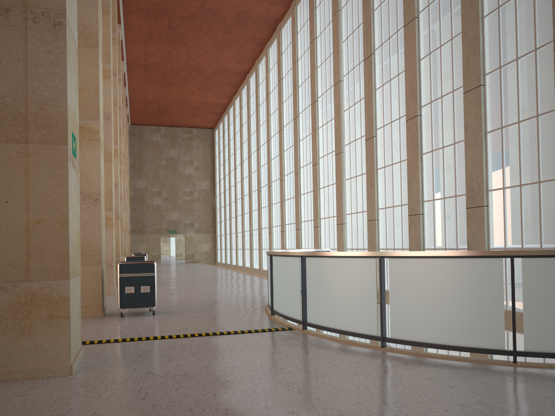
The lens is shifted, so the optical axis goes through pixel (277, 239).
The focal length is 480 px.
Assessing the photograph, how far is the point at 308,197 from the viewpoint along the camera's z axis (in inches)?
1120

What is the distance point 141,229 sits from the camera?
195 feet

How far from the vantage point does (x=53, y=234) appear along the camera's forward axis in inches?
287

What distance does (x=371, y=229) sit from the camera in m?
20.5

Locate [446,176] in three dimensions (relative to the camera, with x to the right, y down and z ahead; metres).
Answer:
(5.54, -2.07, 15.69)

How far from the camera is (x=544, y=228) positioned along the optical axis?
1194 centimetres

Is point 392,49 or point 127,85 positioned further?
point 127,85

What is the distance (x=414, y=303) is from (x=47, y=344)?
595cm

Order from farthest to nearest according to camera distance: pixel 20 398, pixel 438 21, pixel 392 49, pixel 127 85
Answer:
pixel 127 85, pixel 392 49, pixel 438 21, pixel 20 398

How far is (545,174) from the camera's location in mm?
11887

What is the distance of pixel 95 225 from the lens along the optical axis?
1363 centimetres

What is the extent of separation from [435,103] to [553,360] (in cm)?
890

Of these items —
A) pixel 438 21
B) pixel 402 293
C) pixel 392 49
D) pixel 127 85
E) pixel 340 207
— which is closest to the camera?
pixel 402 293

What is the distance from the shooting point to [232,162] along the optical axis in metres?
51.3

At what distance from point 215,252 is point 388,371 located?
55737 mm

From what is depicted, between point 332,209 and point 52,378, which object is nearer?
point 52,378

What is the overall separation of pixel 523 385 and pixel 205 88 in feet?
146

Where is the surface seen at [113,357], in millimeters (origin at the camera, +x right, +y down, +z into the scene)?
(-2903, 2080, 8465)

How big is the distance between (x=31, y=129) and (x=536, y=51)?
11.7 meters

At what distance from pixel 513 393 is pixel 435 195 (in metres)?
11.1

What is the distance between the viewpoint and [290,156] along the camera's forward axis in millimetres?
31734

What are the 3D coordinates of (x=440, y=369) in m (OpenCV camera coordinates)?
(2.45, 1.96, 7.20)
